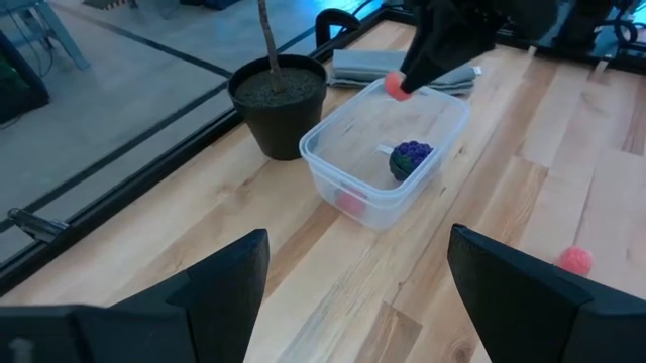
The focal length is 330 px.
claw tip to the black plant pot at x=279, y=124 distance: 28.8 cm.
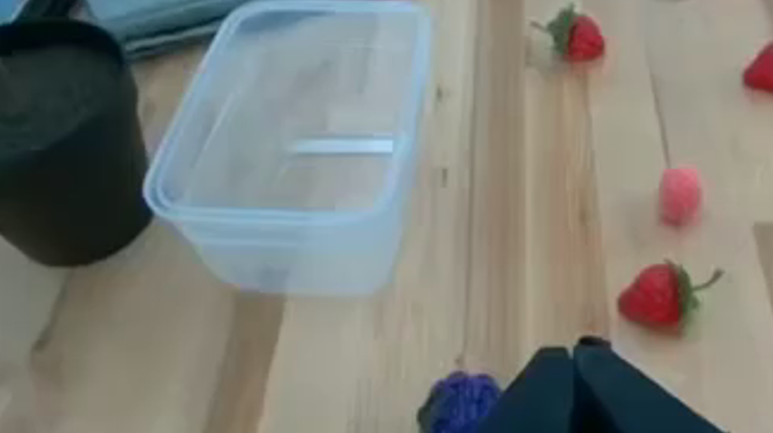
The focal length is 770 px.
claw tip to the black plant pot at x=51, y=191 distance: 36.3 cm.
